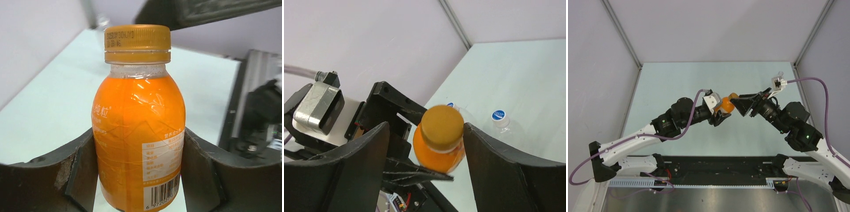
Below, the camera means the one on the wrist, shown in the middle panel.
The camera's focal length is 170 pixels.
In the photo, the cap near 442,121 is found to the right of the gripper.
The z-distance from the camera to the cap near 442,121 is 15cm.
